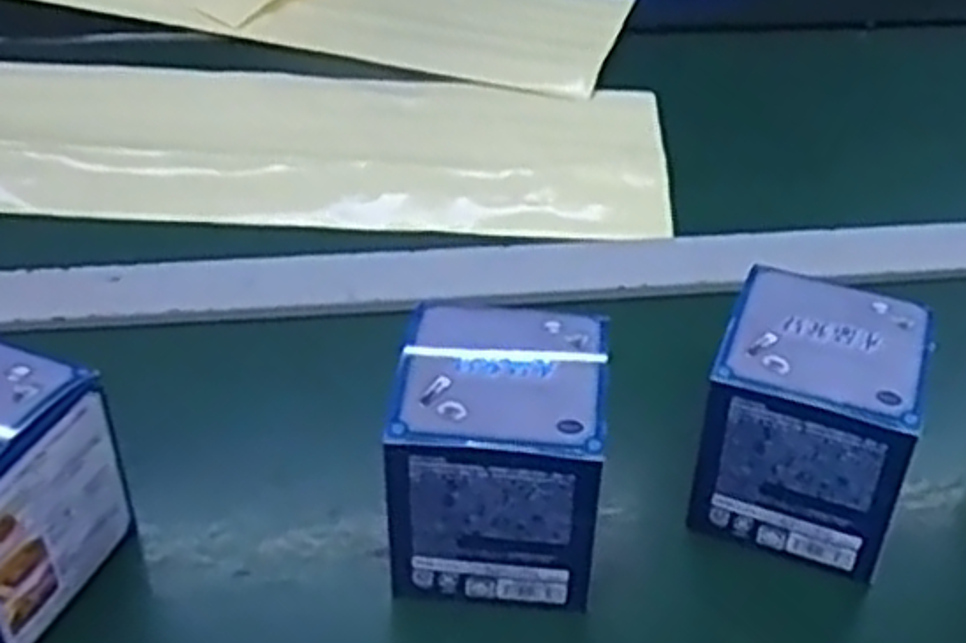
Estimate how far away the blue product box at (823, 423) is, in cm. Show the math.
Opposite edges: (850, 288), (769, 552)
Real size: about 11.9 cm
Apparent size = sqrt((850 - 769)^2 + (552 - 288)^2) = 276 px
Focal length: about 1130 px
Depth = focal length * real size / apparent size = 1130 * 11.9 / 276 = 48.7 cm
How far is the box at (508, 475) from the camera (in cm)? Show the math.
Opposite edges: (495, 306), (495, 603)
Real size: about 12.2 cm
Apparent size = 603 - 306 = 297 px
Depth = focal length * real size / apparent size = 1130 * 12.2 / 297 = 46.4 cm
